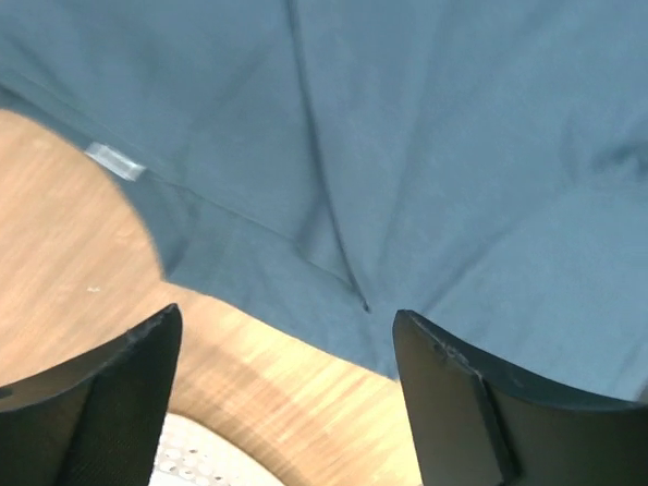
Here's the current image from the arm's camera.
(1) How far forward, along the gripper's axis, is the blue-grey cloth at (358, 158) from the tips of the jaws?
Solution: 5.3 inches
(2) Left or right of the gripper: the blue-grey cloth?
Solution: Right
